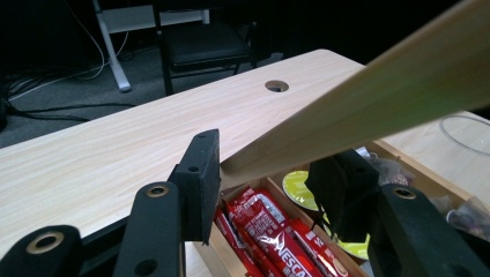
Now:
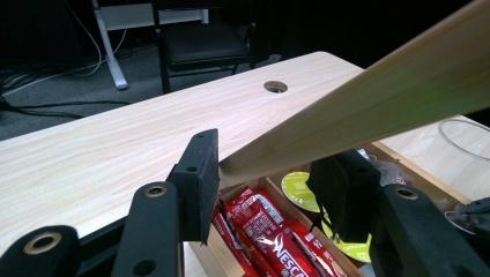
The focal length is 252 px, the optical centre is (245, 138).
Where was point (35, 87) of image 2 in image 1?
[40, 91]
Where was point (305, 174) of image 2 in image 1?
[306, 173]
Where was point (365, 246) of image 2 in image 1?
[365, 245]
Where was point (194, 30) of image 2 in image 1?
[195, 31]
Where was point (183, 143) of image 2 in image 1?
[185, 144]
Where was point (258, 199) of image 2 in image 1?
[259, 198]
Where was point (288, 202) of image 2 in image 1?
[289, 201]
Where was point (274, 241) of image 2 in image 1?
[276, 240]
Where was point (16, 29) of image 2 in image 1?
[21, 35]
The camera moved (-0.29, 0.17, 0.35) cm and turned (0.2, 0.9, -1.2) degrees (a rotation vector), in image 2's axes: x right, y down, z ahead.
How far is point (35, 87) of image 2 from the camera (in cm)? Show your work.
In image 1: (40, 91)
Lens distortion: small
Without the rotation = (40, 91) rotated by (-0.2, -0.9, 1.2) degrees = (35, 87)
Parallax in x = 35 - 35 = 0 px, too small to triangulate
Depth by eye ≈ 159.1 cm
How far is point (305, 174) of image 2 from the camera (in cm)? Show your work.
In image 1: (306, 173)
Lens distortion: small
Without the rotation = (306, 173) rotated by (-0.2, -0.9, 1.2) degrees = (301, 175)
Parallax in x = 301 - 305 = -4 px, too small to triangulate
Depth by eye ≈ 25.1 cm
